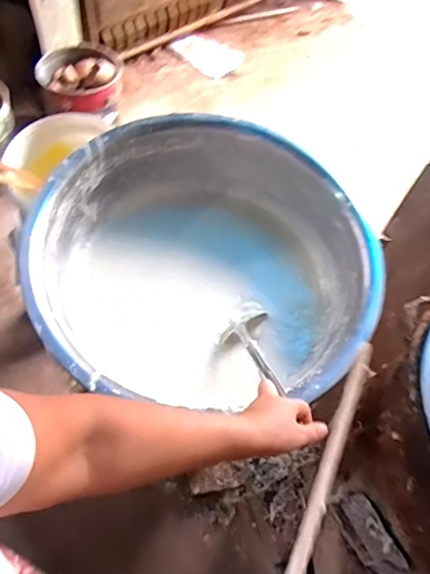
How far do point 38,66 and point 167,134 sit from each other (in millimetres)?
1164

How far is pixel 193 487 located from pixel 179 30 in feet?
6.73

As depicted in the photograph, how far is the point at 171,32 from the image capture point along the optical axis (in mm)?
2279

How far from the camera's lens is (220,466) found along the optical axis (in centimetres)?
129.3

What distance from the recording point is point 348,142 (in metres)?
2.31

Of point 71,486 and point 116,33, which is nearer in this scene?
point 71,486

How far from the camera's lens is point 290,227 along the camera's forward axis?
90.1 centimetres

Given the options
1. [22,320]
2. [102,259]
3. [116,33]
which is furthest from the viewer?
[116,33]

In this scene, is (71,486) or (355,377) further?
(355,377)

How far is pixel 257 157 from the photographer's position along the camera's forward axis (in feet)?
3.00

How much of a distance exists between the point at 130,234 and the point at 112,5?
1.50 m

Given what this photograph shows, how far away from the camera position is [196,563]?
1212 mm

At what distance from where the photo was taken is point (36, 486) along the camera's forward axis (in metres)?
0.32

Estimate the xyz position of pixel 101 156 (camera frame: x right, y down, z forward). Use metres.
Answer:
(-0.201, -0.231, 0.836)

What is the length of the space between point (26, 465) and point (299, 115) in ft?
7.39

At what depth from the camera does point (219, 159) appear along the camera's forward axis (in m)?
0.92

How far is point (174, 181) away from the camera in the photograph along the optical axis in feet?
3.06

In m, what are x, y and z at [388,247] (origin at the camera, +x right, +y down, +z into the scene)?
(0.415, -0.096, 1.171)

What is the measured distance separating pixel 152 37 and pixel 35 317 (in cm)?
198.0

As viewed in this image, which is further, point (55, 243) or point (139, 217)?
point (139, 217)

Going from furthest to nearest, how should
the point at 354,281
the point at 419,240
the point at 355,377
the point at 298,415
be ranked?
the point at 419,240, the point at 354,281, the point at 298,415, the point at 355,377

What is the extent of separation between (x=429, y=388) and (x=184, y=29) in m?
2.28

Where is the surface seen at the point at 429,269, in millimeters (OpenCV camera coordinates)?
(503, -44, 1160)
